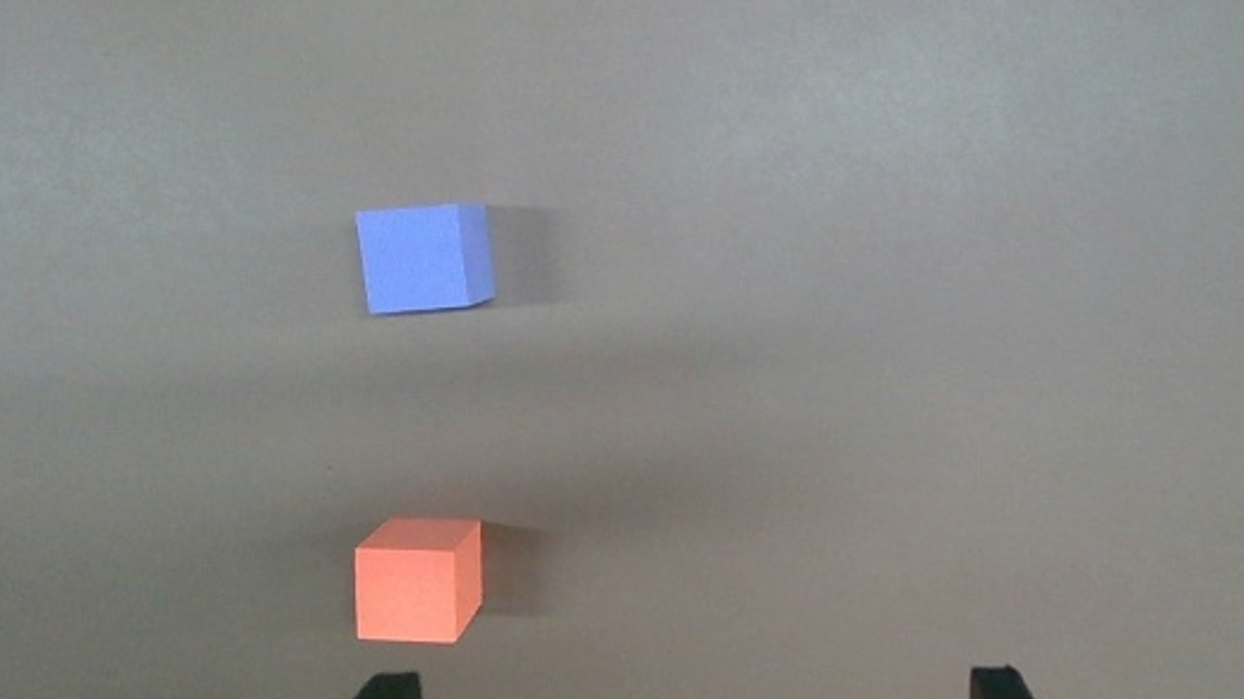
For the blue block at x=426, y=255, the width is 7.4 centimeters.
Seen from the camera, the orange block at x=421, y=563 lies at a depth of 57.0 centimeters.
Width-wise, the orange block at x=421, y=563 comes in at 7.7 centimeters.
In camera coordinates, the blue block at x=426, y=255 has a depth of 53.6 centimeters.
